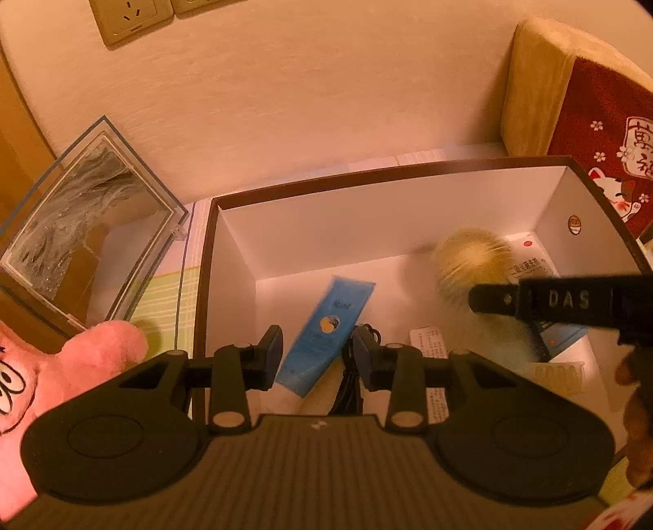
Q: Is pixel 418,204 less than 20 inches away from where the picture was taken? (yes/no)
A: yes
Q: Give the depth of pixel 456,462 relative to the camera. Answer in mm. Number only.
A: 45
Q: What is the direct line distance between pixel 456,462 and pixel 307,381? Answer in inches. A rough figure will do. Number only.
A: 8
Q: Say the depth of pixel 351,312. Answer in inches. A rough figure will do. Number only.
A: 11
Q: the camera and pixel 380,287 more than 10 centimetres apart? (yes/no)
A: yes
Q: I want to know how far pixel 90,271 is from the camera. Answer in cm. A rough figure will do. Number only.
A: 25
